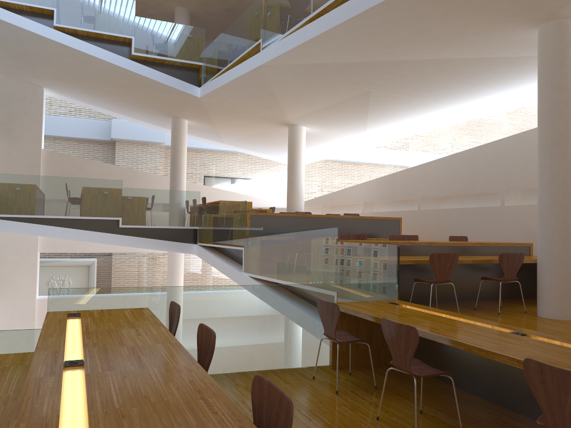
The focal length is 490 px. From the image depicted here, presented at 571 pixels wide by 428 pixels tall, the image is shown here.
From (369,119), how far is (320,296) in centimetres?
668

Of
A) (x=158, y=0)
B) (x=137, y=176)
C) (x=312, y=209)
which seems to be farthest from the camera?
(x=312, y=209)

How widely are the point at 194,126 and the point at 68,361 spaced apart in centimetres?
1200

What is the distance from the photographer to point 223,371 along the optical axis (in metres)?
4.34

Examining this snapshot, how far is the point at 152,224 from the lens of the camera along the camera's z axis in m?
10.3

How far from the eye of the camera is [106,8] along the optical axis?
10069 millimetres

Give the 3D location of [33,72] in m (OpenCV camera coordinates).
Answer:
(-6.22, -3.50, 12.20)

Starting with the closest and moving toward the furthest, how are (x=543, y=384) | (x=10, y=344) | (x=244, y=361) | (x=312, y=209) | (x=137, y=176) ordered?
1. (x=543, y=384)
2. (x=10, y=344)
3. (x=244, y=361)
4. (x=137, y=176)
5. (x=312, y=209)

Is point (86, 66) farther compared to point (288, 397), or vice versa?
point (86, 66)

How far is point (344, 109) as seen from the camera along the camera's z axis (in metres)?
10.1

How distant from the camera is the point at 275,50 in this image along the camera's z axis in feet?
24.5

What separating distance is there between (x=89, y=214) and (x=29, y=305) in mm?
5125

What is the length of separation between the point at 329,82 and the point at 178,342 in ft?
21.3

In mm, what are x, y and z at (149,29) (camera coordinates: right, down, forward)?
(-2849, -3870, 10396)

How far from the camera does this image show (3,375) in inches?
126

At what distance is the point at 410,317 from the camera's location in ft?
12.8

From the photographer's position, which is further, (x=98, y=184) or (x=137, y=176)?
(x=137, y=176)

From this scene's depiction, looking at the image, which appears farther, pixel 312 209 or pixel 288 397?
pixel 312 209

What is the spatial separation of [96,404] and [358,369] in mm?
3122

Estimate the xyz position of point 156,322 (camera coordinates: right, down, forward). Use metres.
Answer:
(-0.91, 0.76, 3.46)

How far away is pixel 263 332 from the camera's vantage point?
4.47 m

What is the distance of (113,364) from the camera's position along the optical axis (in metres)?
2.40

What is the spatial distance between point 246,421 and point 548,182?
4875 millimetres
